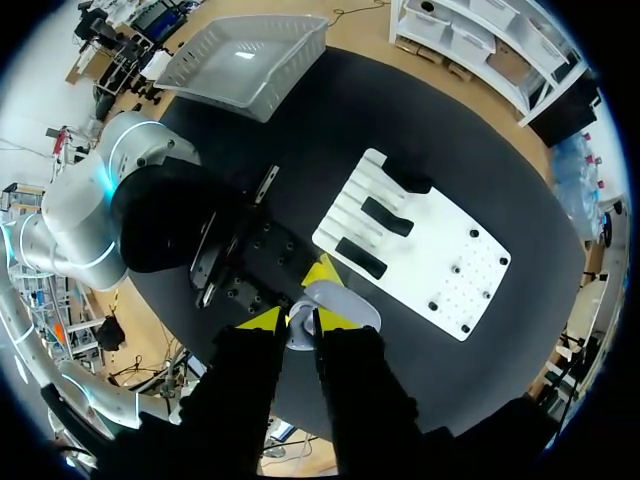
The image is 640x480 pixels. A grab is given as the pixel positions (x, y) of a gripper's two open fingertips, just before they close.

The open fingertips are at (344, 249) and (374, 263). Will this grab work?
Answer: No

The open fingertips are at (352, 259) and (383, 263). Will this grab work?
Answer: No

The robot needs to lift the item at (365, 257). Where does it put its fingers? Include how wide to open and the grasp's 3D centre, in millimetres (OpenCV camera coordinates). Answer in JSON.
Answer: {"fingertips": [[350, 270], [369, 242]], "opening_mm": 43, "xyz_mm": [67, 30, 264]}

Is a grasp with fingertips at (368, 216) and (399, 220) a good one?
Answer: No

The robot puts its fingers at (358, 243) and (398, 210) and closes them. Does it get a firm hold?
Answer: No

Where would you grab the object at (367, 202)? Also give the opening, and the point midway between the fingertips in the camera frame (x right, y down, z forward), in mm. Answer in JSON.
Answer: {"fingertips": [[375, 231], [392, 204]], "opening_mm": 42, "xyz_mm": [99, -20, 259]}

